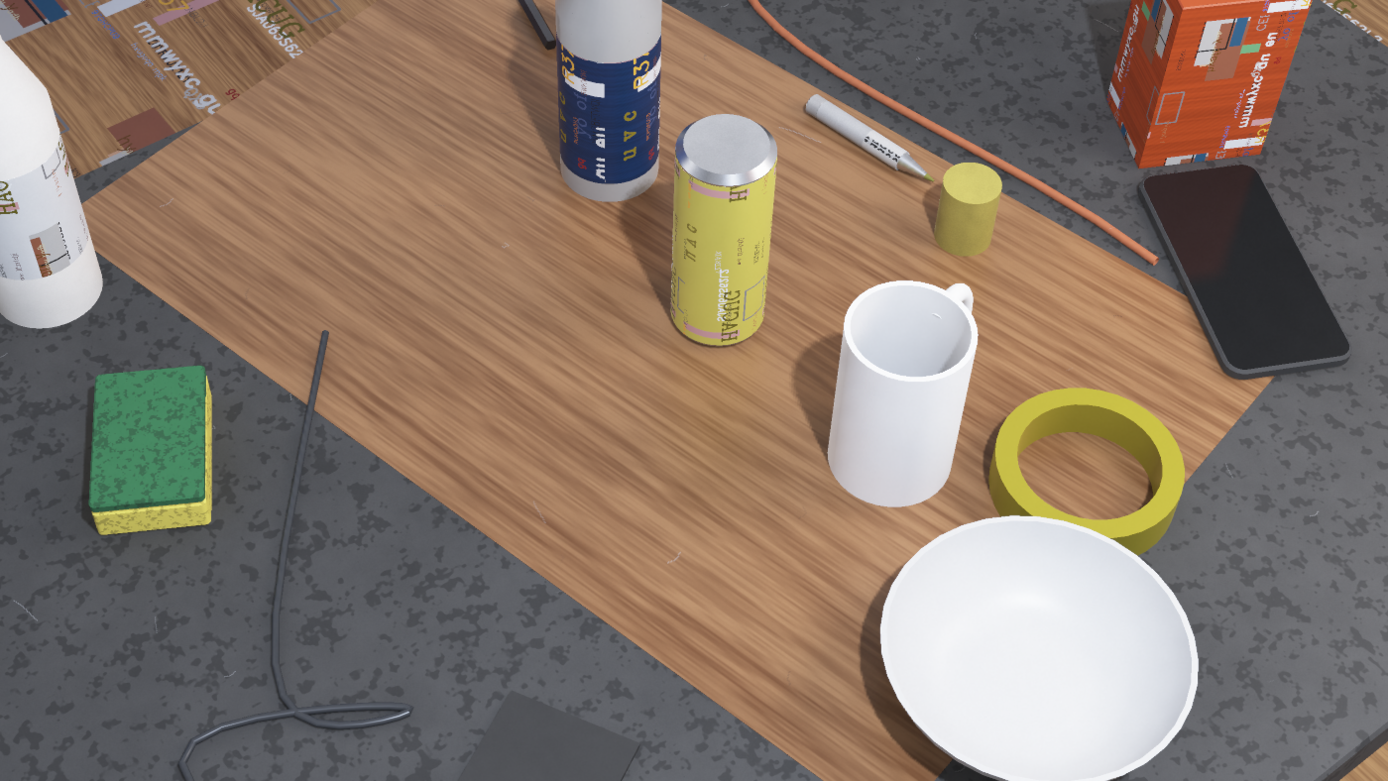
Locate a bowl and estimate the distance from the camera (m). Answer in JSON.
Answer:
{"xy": [1038, 651], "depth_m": 1.006}

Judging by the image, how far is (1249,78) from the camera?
46.80 inches

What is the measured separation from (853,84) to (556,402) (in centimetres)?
31.2

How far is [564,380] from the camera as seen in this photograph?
111.4 cm

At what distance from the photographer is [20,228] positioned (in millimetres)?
1067

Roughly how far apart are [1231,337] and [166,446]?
586mm

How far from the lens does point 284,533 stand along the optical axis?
1039 mm

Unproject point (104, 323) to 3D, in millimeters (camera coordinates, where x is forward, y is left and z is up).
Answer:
(1131, 330, 37)

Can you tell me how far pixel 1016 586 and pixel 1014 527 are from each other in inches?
1.21

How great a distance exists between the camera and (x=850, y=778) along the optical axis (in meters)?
0.963

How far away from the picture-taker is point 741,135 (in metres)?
1.048

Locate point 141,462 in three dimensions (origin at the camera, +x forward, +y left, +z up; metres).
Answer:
(1.037, 0.284, -0.037)

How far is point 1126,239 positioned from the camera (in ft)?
3.895

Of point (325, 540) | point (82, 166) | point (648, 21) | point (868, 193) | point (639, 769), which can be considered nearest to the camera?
point (639, 769)

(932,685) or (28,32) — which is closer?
(932,685)

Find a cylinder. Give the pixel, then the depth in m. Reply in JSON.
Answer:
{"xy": [968, 209], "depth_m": 1.152}

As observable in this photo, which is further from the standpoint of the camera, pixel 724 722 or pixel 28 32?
pixel 28 32

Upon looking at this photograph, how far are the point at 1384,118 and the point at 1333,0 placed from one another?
1528 mm

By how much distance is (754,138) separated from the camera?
3.433 ft
